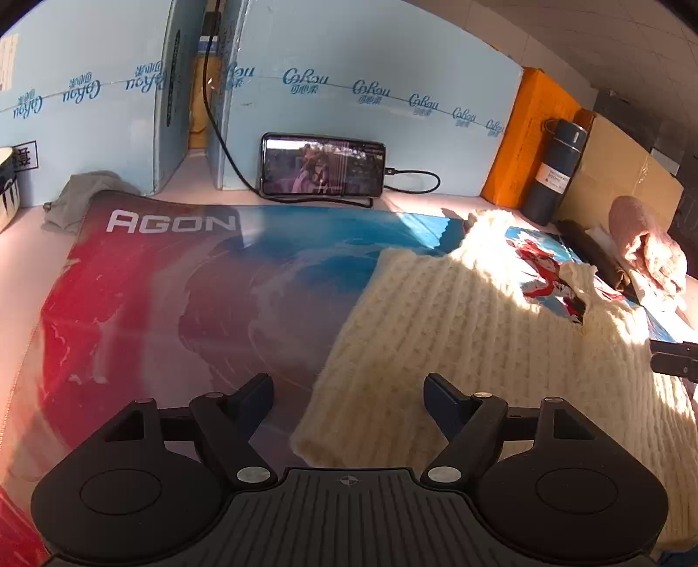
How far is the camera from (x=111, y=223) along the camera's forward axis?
228 millimetres

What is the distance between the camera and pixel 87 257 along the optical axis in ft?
0.648

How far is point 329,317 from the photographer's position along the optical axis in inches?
8.27

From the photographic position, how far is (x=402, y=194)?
0.447 meters

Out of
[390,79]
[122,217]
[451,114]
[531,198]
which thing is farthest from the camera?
[531,198]

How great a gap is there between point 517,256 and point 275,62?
36.3cm

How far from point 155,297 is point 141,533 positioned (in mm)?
182

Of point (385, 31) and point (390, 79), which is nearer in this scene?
point (385, 31)

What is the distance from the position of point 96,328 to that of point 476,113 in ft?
1.763

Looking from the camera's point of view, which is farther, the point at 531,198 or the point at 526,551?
the point at 531,198

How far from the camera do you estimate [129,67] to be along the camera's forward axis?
200 mm

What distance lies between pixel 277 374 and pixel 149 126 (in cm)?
28.5

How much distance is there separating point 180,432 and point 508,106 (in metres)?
0.606

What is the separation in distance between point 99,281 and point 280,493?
0.217 meters

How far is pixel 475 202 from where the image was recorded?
52.3 cm

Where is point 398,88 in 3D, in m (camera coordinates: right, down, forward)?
(0.061, -0.266, 0.343)

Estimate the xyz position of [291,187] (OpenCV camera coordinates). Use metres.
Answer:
(-0.066, -0.126, 0.345)

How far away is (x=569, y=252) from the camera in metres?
0.461

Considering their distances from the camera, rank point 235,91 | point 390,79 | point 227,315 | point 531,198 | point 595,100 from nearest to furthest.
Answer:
point 227,315
point 235,91
point 390,79
point 531,198
point 595,100

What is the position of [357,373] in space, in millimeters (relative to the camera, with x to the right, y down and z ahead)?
(4, 38, 167)

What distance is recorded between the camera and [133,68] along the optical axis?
0.664 ft

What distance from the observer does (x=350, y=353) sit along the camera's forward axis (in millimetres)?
180

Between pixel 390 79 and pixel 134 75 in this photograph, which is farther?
pixel 390 79
